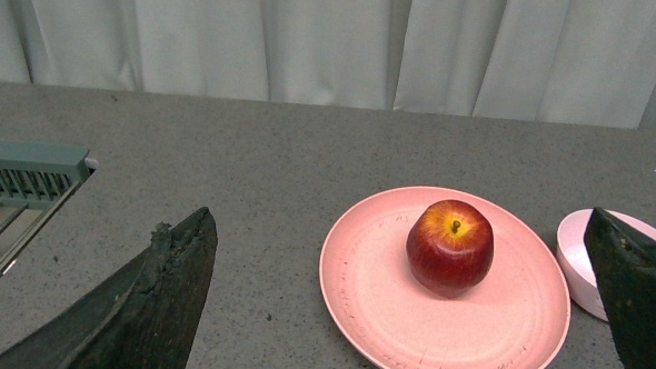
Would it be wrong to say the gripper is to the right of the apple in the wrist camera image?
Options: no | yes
yes
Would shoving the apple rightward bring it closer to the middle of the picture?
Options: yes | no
no
